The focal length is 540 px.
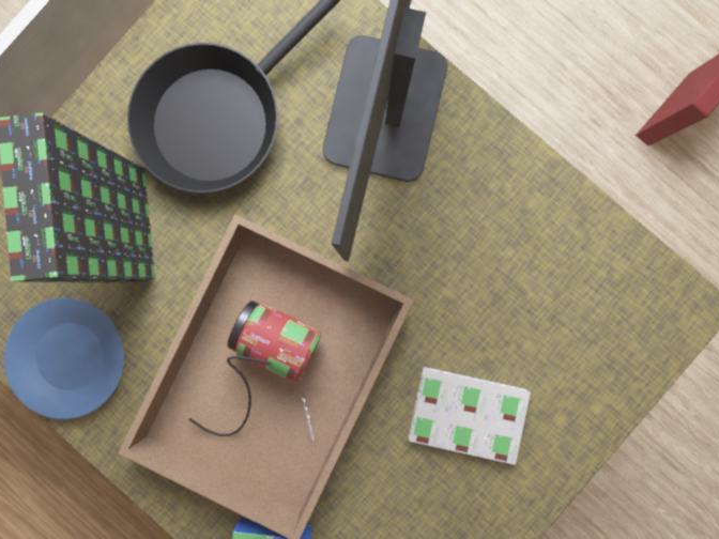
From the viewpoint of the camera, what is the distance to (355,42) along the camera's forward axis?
2.914ft

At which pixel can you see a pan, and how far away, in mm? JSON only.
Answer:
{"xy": [210, 110], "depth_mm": 892}

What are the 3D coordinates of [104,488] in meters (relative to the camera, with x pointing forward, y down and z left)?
(1.318, 0.537, 0.627)

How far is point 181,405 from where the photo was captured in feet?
2.884

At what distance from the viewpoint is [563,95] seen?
1599 millimetres

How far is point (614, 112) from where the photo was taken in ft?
5.239

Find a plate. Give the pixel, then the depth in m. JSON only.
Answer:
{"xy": [63, 358], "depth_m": 0.881}

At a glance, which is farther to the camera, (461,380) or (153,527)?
(153,527)

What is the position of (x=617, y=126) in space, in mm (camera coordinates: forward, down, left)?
(1596, -421, -761)

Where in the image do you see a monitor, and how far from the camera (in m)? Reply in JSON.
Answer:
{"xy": [396, 134], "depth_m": 0.883}

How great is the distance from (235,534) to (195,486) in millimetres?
101

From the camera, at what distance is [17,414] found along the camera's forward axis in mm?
1310

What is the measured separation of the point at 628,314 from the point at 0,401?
4.590ft

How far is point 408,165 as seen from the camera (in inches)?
34.71

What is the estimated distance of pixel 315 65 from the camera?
897 mm

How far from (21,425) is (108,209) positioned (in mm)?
849

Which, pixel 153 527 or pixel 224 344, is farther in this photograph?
pixel 153 527

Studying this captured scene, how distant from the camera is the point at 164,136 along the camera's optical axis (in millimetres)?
891

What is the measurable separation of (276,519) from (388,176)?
0.562 meters
